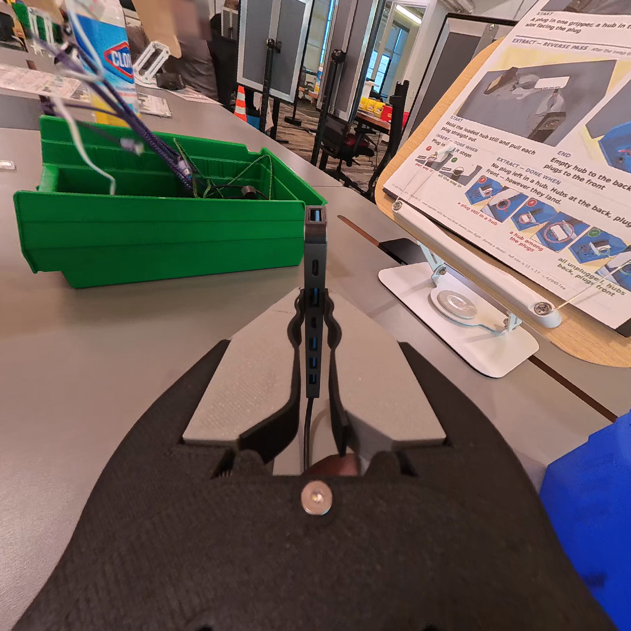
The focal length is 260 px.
Report the depth value at pixel (x=555, y=599). Answer in centimeters.
Answer: 3.9
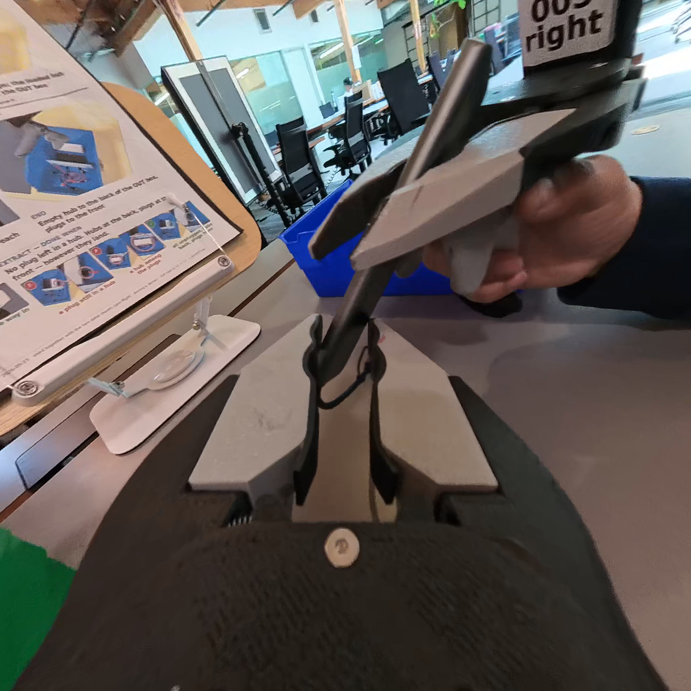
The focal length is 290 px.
Report the depth value at pixel (x=473, y=342). Answer in centimeters.
Answer: 27.0
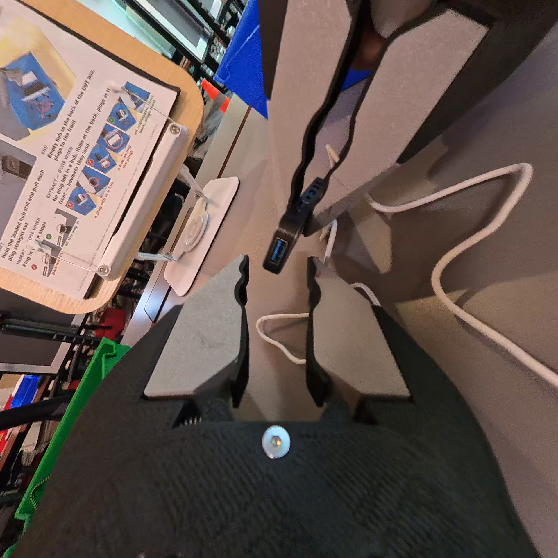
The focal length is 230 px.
Report the depth value at pixel (x=305, y=301). Answer in centimeters.
Answer: 20.4
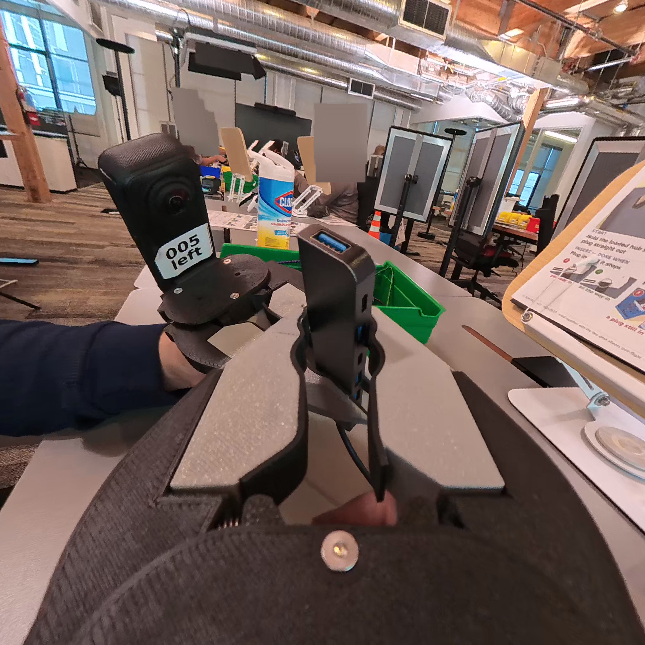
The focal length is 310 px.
Report the depth value at pixel (x=279, y=330). Answer in centimeters.
Answer: 11.4
